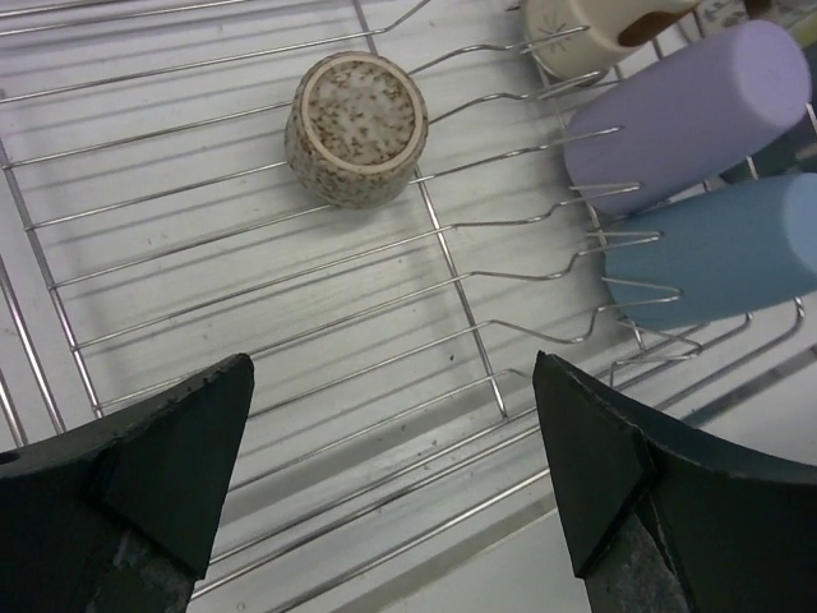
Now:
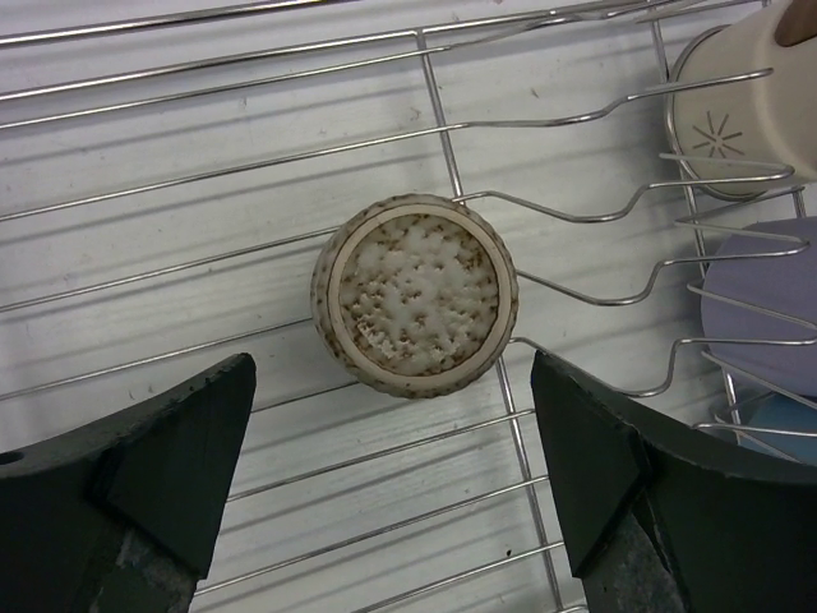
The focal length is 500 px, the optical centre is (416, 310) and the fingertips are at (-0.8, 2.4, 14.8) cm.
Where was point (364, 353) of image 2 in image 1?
[329, 150]
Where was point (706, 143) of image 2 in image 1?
[548, 38]
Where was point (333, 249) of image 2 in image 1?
[301, 84]
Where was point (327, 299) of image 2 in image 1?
[300, 115]
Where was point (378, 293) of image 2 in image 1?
[334, 114]
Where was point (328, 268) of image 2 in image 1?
[299, 95]
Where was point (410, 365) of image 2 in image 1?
[360, 159]
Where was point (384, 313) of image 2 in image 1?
[339, 127]
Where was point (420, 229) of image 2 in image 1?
[358, 72]
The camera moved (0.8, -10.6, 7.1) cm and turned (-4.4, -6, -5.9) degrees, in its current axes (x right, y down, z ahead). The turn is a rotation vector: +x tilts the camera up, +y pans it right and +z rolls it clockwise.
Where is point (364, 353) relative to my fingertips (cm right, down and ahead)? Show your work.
Same point in image 1: (329, 150)
Lens distortion: small
Without the rotation = (329, 150) rotated by (4.4, 6, 5.9) degrees = (400, 103)
Parallax in y = 103 - 353 = -250 px
Pixels from centre = 103 - 310 = -207 px
Depth = (focal length * move down - pixels from centre * move ahead) / parallax = (500 * (-10.6) - (-207) * 7.1) / (-250) = (-5300 - (-1469.7)) / (-250) = -3830.3 / (-250) = 15.3 cm
Right of the camera = (x - centre x) * depth / focal length = (364 - 416) * 15.3 / 500 = -1.6 cm
Down from the camera = (y - centre y) * depth / focal length = (353 - 310) * 15.3 / 500 = 1.3 cm
From the fingertips = (right, down, depth) - fingertips = (-1.6, 1.3, 15.3) - (-0.8, 2.4, 14.8) = (-0.8, -1.1, 0.5) cm
Between the fingers? maybe
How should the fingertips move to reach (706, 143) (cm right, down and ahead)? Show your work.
Same point in image 1: (548, 38)
Lens distortion: small
Without the rotation = (548, 38) rotated by (4.4, 6, 5.9) degrees = (646, -6)
Parallax in y = -6 - 143 = -149 px
Pixels from centre = -6 - 310 = -316 px
Depth = (focal length * move down - pixels from centre * move ahead) / parallax = (500 * (-10.6) - (-316) * 7.1) / (-149) = (-5300 - (-2243.6)) / (-149) = -3056.4 / (-149) = 20.5 cm
Right of the camera ~ 12.1 cm
Down from the camera ~ -6.9 cm
From the fingertips = (right, down, depth) - fingertips = (12.1, -6.9, 20.5) - (-0.8, 2.4, 14.8) = (12.9, -9.3, 5.7) cm
Between the fingers? no
